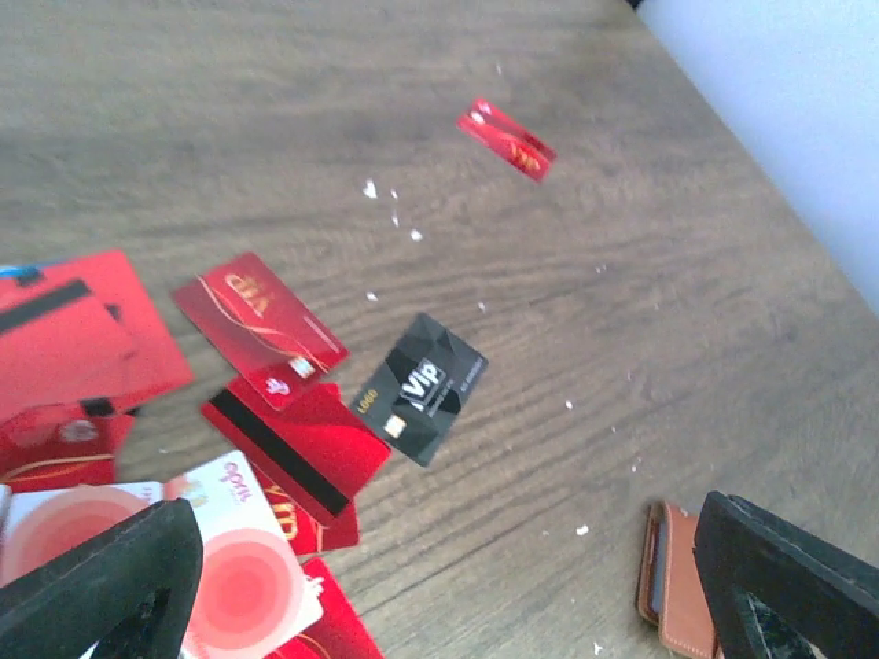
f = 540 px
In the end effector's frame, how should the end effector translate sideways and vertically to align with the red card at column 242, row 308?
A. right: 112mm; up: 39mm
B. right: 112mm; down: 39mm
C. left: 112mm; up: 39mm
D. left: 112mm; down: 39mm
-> D. left: 112mm; down: 39mm
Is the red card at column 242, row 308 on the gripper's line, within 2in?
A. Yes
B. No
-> B. No
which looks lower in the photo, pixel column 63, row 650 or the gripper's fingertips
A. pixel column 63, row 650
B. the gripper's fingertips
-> A. pixel column 63, row 650
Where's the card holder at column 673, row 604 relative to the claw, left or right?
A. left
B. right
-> B. right
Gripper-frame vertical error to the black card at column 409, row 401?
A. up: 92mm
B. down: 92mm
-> B. down: 92mm
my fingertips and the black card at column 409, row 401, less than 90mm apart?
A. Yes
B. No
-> B. No
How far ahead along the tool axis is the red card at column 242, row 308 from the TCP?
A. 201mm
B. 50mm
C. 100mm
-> A. 201mm
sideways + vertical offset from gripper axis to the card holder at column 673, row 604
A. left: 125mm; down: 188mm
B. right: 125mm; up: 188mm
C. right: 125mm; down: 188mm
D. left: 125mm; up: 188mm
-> C. right: 125mm; down: 188mm
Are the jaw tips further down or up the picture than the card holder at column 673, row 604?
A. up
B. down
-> A. up
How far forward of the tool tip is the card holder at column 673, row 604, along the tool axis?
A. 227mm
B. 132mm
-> B. 132mm
